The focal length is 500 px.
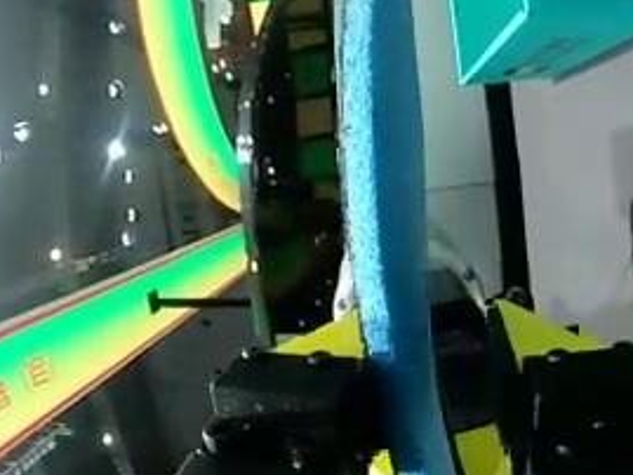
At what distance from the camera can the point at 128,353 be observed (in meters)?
6.199

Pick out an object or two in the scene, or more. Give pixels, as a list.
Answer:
- insole [380,125]

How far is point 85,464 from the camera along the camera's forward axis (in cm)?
547.5

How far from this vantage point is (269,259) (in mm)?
2894

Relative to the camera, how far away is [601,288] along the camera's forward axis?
569 millimetres

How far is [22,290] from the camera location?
5.090m

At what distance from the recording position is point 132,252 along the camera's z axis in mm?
6653

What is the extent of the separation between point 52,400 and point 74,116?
11.392ft

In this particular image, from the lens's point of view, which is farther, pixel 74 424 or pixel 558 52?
pixel 74 424

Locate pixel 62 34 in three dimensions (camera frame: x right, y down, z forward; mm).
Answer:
(-3415, -2318, 5469)

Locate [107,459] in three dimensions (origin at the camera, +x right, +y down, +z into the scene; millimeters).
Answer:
(-2859, 3004, 5729)

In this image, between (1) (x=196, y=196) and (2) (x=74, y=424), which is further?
(1) (x=196, y=196)

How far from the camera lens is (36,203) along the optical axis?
209.87 inches

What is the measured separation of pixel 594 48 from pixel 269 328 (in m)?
2.691

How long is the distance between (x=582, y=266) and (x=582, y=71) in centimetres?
27.8

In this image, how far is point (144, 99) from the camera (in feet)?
21.925

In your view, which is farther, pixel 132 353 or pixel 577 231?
pixel 132 353

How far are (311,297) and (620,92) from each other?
262.1 centimetres
